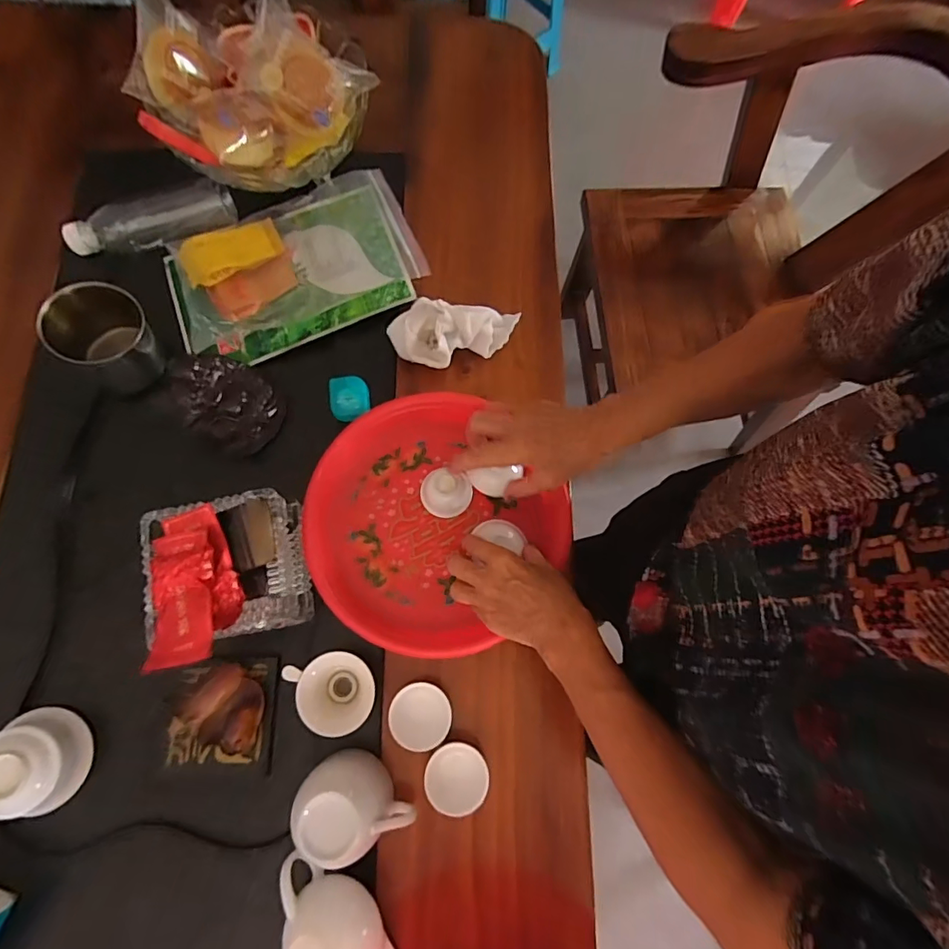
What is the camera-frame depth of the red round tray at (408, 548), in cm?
49.2
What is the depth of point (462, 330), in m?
0.501
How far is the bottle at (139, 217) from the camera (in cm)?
56.6
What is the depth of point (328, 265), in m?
0.538
